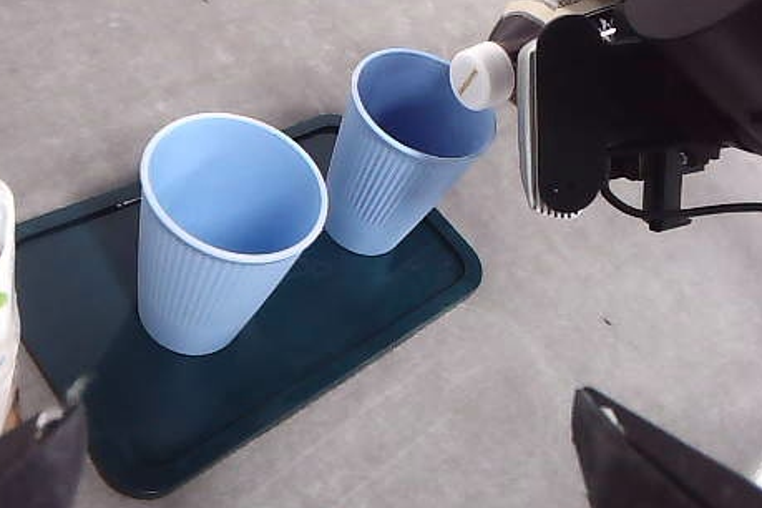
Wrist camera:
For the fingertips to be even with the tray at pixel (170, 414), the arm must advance 21.2 cm.
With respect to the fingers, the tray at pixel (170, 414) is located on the left.
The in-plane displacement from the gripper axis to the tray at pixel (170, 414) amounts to 8.0 cm to the left and 14.2 cm down.
